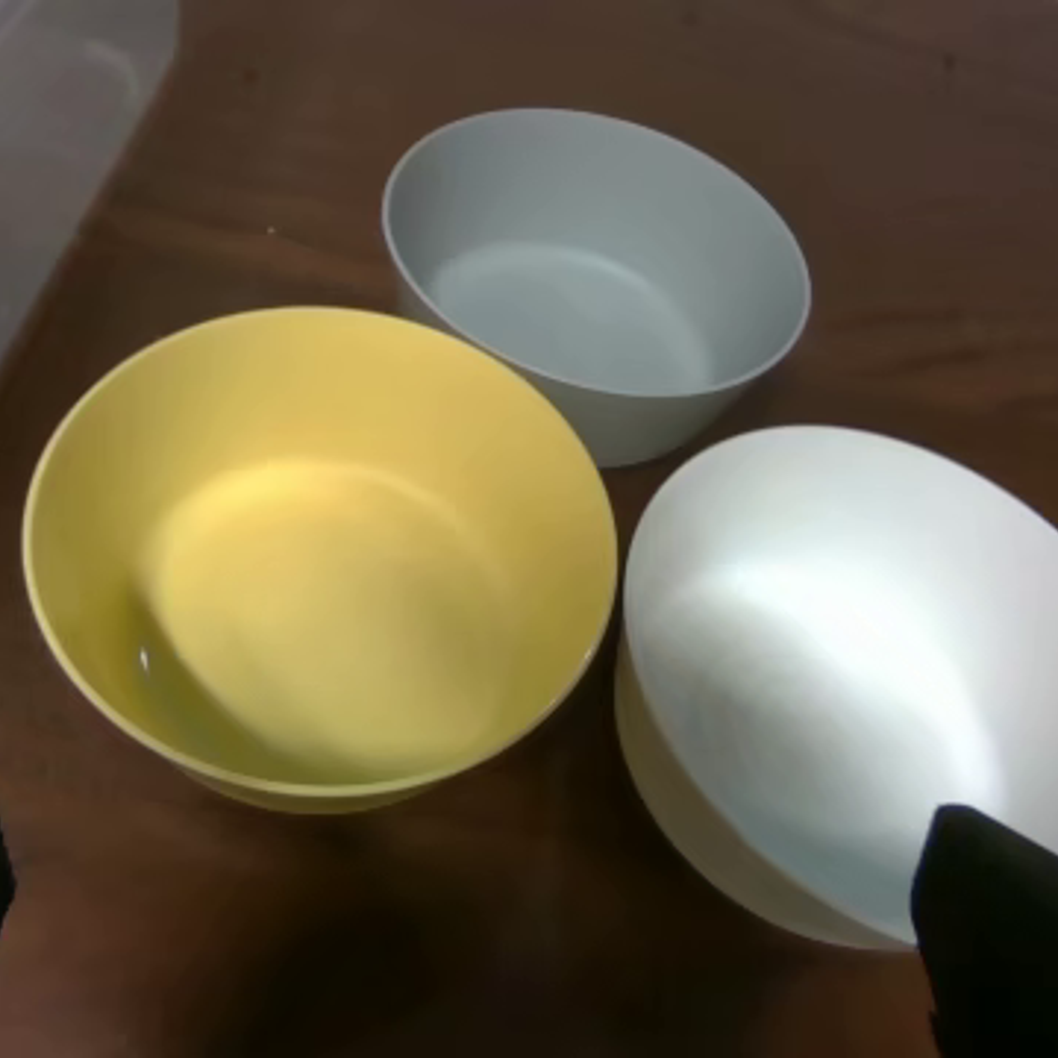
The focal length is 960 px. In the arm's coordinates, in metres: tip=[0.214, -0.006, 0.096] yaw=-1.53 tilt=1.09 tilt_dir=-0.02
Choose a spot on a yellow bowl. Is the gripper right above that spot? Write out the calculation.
Yellow bowl: at (321, 556)
Going straight down, the gripper lands at: (377, 1054)
Error right in the picture ~ -0.021 m
Error up in the picture ~ 0.109 m
Picture right, in the arm's axes = (cos(yaw), sin(yaw)) = (cos(-1.53), sin(-1.53)) = (0.041, -0.999)
Picture up, in the arm's axes = (-sin(yaw), cos(yaw)) = (0.999, 0.041)
Move = error right * picture right + error up * picture up = -0.021 * (0.041, -0.999) + 0.109 * (0.999, 0.041) = (0.108, 0.025) m
New position = tip + move = (0.214, -0.006) + (0.108, 0.025) = (0.322, 0.019) m
Length of the move = sqrt(0.108**2 + 0.025**2) = 0.111 m
Lined up (within 0.02 m)? 0.111 >= 0.02, so no
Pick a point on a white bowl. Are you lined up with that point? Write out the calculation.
White bowl: at (897, 665)
Going straight down, the gripper lands at: (377, 1054)
Error right in the picture ~ 0.129 m
Error up in the picture ~ 0.092 m
Picture right, in the arm's axes = (cos(yaw), sin(yaw)) = (cos(-1.53), sin(-1.53)) = (0.041, -0.999)
Picture up, in the arm's axes = (-sin(yaw), cos(yaw)) = (0.999, 0.041)
Move = error right * picture right + error up * picture up = 0.129 * (0.041, -0.999) + 0.092 * (0.999, 0.041) = (0.097, -0.125) m
New position = tip + move = (0.214, -0.006) + (0.097, -0.125) = (0.311, -0.131) m
Length of the move = sqrt(0.097**2 + (-0.125)**2) = 0.158 m
Lined up (within 0.02 m)? 0.158 >= 0.02, so no
